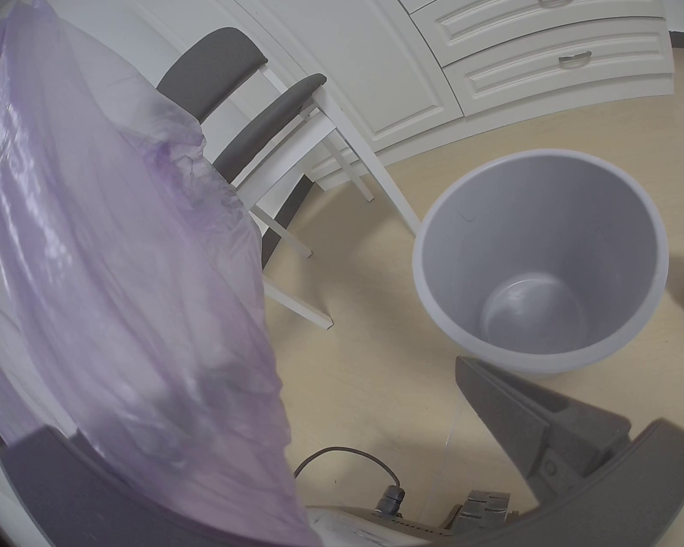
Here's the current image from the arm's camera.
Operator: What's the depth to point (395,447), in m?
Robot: 0.329 meters
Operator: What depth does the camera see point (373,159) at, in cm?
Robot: 36.8 centimeters
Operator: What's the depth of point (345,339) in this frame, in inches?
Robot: 21.2 inches
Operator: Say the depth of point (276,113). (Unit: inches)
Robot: 10.8 inches
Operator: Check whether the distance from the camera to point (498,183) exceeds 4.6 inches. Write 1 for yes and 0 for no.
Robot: 1
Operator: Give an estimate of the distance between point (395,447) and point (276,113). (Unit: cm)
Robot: 57.6 centimeters
